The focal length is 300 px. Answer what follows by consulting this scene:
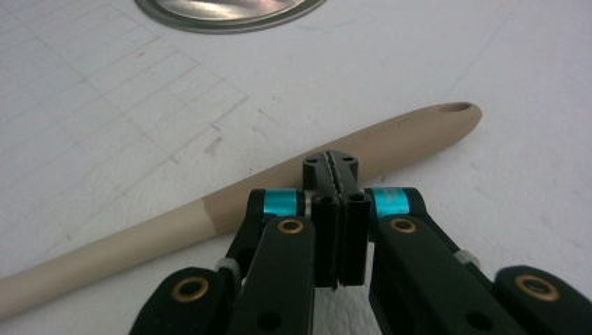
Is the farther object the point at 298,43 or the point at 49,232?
the point at 298,43

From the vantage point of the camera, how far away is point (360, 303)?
9.9 centimetres

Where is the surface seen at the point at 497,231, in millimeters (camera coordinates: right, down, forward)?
(75, 24, 112)

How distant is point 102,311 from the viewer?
9.9 centimetres

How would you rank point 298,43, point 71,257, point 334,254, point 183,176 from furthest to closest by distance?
point 298,43 > point 183,176 > point 71,257 > point 334,254

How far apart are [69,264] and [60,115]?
85 mm

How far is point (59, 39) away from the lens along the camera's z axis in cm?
18.2

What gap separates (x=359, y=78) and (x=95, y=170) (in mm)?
131

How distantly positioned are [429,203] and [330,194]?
0.201 ft

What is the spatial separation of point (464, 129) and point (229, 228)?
0.310ft

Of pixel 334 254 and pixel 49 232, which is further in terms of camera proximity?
pixel 49 232

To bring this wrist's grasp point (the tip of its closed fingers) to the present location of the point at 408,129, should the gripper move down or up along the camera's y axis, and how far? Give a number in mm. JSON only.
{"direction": "up", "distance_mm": 20}

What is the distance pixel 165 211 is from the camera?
0.389ft

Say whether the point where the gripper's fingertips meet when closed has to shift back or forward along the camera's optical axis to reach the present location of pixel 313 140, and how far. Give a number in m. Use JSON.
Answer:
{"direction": "forward", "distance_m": 0.024}

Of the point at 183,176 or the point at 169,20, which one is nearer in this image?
the point at 183,176

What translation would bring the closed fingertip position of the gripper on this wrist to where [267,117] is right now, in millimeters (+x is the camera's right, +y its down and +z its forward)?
(-22, -30, 32)

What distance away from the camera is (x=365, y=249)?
75mm

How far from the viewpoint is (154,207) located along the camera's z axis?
0.120m

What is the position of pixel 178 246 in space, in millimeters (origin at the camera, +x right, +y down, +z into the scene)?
(-38, 26, 99)

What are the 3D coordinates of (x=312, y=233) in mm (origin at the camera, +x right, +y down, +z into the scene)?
(3, 14, 63)

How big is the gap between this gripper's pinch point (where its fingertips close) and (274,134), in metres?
0.038

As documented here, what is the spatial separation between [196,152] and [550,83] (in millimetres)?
179

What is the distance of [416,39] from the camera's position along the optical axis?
17.5cm

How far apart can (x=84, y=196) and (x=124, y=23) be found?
0.410 feet

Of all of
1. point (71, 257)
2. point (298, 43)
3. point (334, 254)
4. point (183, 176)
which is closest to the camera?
point (334, 254)

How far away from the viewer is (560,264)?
105 mm

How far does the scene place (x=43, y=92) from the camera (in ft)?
0.514
